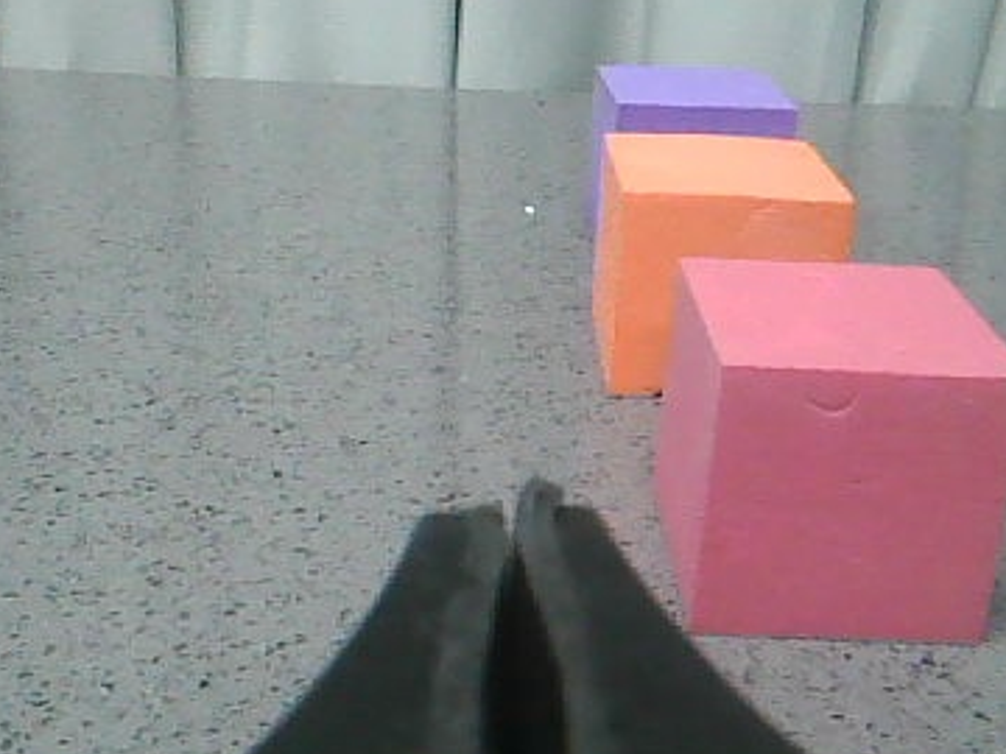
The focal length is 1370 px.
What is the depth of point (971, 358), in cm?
26.4
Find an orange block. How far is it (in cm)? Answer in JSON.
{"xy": [716, 196], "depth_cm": 35.9}
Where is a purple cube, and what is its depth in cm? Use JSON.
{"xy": [644, 99], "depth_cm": 45.7}
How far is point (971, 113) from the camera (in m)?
0.725
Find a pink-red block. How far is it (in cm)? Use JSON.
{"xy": [848, 406], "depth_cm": 25.9}
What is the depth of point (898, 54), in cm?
72.2
